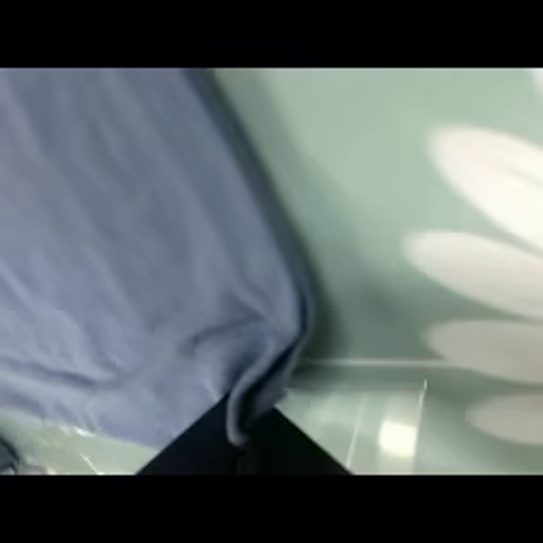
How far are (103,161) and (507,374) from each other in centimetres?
11.3

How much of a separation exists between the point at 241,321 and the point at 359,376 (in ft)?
0.121

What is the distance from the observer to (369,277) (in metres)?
0.129

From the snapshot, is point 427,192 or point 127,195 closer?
point 427,192

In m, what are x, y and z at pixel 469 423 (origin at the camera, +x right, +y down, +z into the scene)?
(0.060, 0.031, 0.143)

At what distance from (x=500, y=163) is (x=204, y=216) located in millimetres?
70

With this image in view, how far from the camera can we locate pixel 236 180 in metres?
0.128

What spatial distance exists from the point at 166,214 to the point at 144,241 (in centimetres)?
1.6

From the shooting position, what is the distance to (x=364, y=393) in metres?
0.160

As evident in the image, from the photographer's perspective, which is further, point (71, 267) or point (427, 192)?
point (71, 267)

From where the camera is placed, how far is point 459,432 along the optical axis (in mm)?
147

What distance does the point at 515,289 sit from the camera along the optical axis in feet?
0.359

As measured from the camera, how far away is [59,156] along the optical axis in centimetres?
15.7

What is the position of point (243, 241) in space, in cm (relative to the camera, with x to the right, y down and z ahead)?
(0.2, -1.5, 13.9)

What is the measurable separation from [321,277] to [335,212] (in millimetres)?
21

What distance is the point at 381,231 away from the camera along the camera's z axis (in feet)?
0.389

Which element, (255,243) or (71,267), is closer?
(255,243)

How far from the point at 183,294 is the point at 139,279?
0.017 m

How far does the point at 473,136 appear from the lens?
0.309ft

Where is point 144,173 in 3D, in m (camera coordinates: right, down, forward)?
(-0.024, -0.033, 0.143)

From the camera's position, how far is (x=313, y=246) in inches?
5.23
